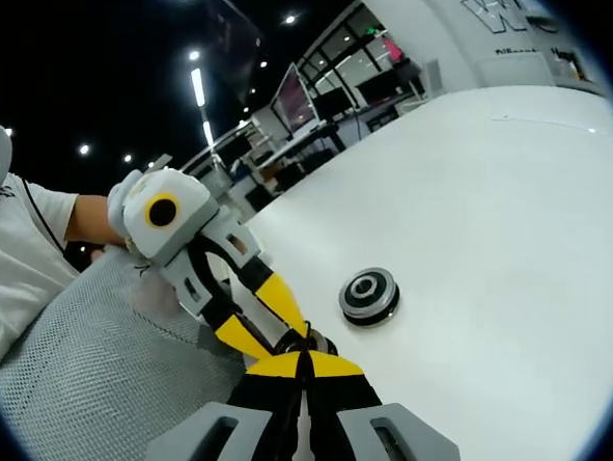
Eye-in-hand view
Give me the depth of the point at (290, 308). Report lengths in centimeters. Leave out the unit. 13.5
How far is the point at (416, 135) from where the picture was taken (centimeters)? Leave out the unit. 42.2
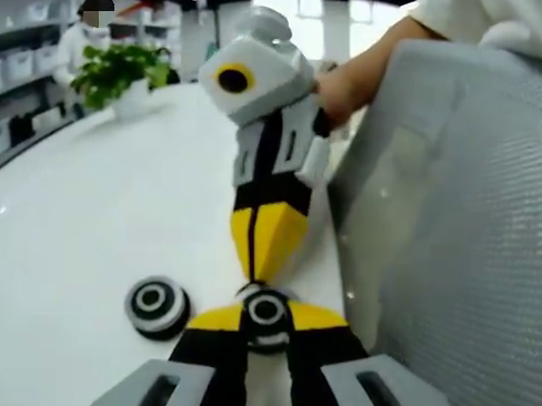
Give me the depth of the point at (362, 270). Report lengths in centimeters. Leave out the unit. 18.9
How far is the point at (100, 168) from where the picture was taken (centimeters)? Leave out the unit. 34.7
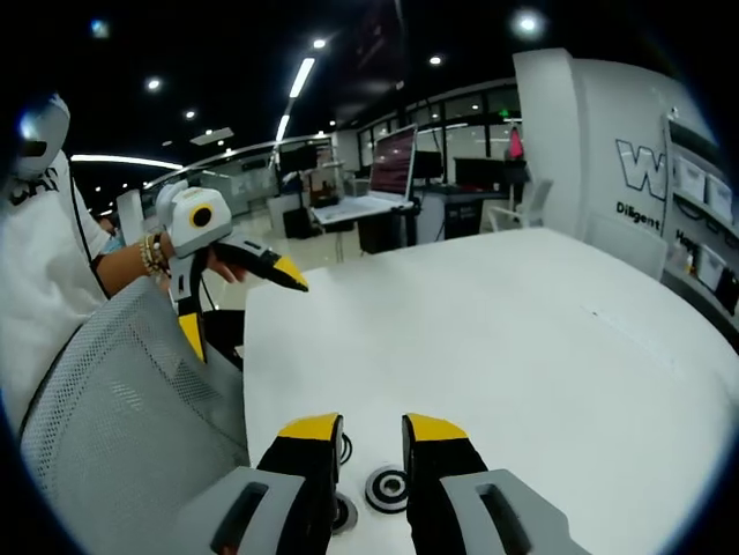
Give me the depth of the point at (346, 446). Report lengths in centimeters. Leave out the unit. 20.2
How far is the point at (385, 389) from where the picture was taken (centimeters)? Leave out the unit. 26.5
